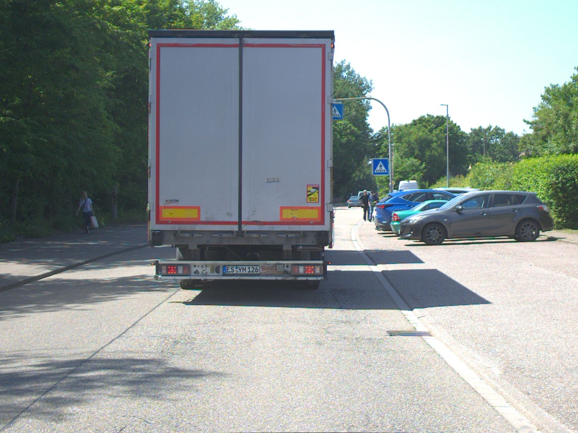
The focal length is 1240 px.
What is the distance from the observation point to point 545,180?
44459mm

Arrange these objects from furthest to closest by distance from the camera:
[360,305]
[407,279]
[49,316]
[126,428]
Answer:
[407,279] > [360,305] > [49,316] > [126,428]

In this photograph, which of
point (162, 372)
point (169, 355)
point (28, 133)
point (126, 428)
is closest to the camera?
point (126, 428)

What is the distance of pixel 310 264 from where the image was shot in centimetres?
1688

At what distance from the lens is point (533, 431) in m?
8.24

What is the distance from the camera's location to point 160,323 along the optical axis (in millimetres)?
14916

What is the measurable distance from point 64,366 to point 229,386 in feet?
6.34

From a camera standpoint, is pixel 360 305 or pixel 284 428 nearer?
pixel 284 428

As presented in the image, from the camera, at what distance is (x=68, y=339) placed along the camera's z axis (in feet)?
43.8

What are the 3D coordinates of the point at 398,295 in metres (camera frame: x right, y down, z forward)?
(1.70, 1.22, 19.27)

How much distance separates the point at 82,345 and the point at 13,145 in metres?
27.9

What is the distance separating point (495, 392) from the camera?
32.8ft

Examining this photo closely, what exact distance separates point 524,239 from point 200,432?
2909 centimetres

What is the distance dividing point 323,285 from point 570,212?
24751 millimetres

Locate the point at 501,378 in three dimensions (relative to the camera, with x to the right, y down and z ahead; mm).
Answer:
(1826, 1383, 10622)

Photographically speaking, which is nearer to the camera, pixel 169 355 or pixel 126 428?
pixel 126 428

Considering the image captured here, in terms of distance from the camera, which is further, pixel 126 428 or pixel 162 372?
pixel 162 372

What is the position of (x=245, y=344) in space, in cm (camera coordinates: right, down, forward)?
(-45, 132, 1288)

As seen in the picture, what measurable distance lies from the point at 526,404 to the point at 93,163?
125 ft

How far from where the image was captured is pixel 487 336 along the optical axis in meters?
13.6

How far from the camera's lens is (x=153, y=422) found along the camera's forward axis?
816 cm

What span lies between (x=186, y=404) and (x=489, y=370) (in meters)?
3.33

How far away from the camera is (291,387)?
989 centimetres
